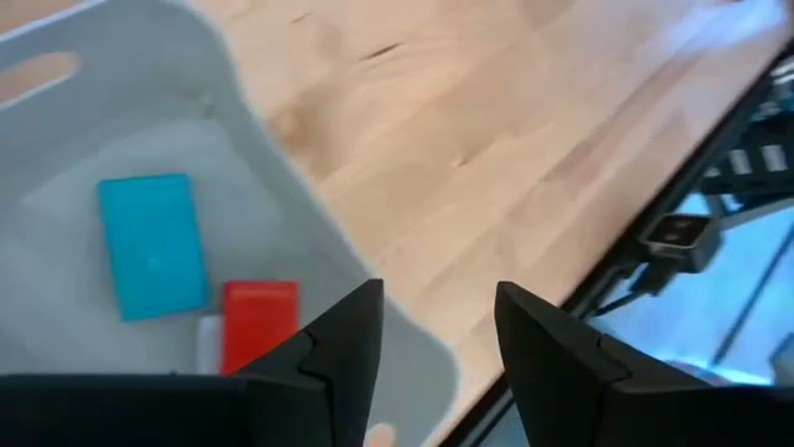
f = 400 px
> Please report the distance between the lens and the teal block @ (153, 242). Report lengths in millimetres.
176 millimetres
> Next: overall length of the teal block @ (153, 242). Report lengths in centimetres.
6.2 centimetres
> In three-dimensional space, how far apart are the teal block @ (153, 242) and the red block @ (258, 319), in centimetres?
5.7 centimetres
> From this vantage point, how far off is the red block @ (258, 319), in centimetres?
18.5 centimetres
